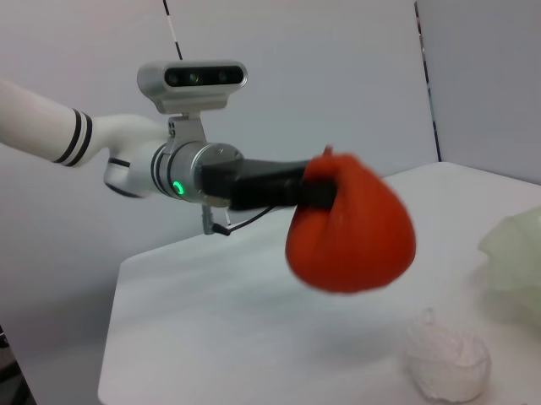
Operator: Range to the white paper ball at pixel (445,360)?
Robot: 15.1 inches
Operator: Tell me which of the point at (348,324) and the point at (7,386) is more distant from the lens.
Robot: the point at (7,386)
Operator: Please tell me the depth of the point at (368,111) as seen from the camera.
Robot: 35.0 inches
